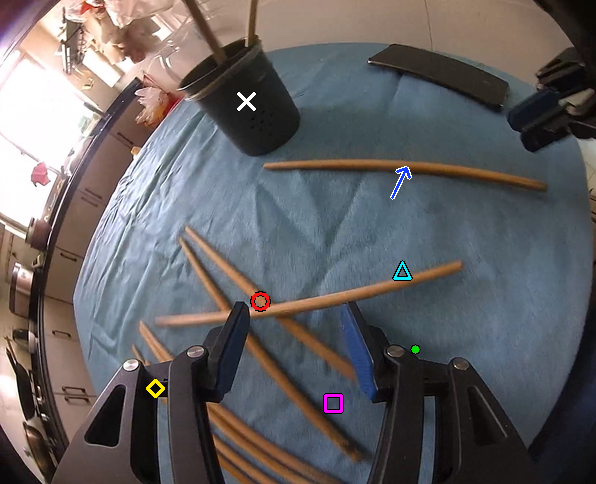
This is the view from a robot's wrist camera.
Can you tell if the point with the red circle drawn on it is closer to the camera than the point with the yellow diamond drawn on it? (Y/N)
N.
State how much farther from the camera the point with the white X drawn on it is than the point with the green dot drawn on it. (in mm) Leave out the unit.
45
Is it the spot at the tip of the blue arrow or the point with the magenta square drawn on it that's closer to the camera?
point with the magenta square drawn on it
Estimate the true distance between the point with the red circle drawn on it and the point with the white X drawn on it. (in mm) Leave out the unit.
155
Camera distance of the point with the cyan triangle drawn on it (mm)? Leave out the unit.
126
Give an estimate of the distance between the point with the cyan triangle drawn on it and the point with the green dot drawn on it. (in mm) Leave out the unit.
47
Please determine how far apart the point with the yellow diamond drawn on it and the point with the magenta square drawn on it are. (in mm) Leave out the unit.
100
